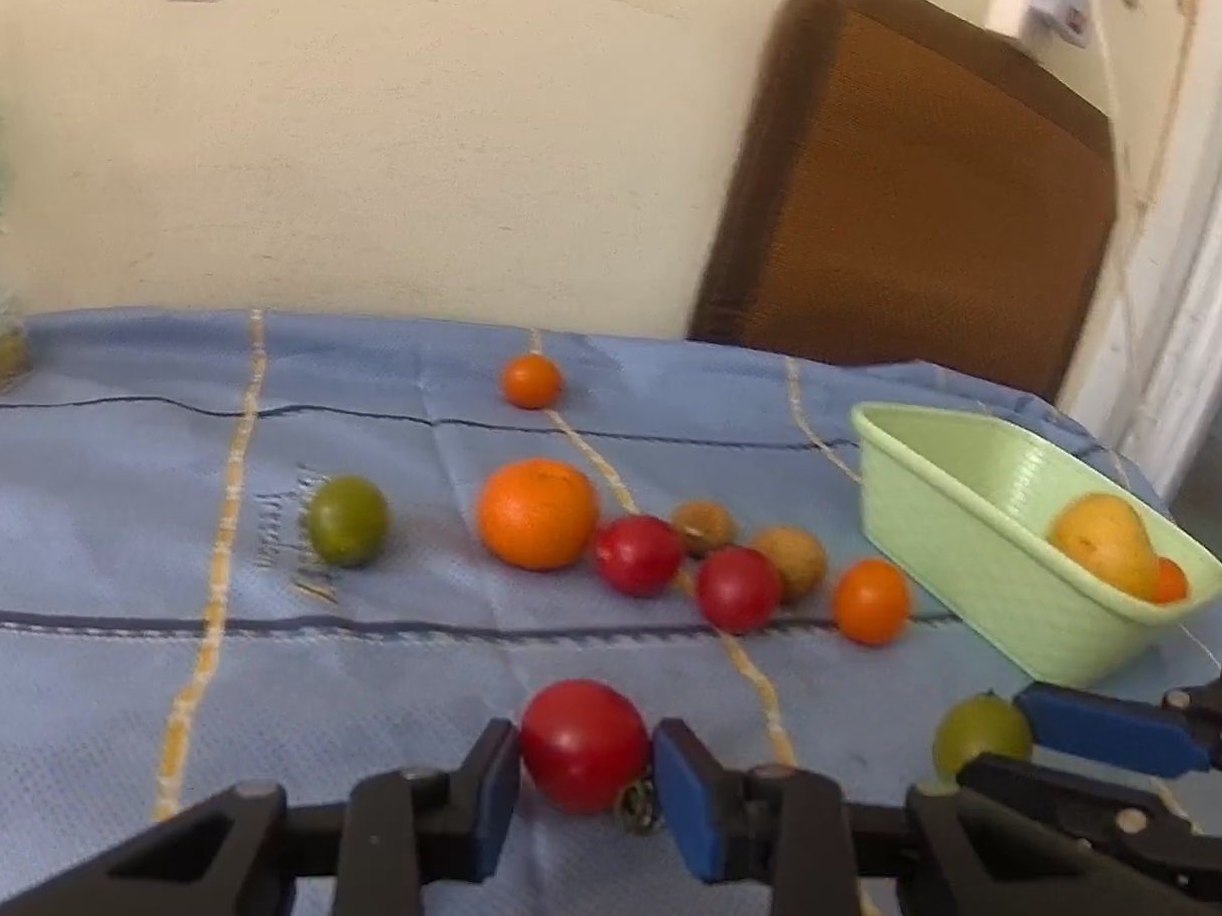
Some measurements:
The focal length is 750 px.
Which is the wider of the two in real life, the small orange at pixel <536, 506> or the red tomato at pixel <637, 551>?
The small orange.
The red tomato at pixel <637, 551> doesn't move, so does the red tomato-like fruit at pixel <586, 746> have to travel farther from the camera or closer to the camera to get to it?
Farther.
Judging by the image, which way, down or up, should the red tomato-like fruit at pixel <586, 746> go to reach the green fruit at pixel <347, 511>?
Up.
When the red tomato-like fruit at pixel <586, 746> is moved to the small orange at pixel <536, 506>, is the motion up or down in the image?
Up.
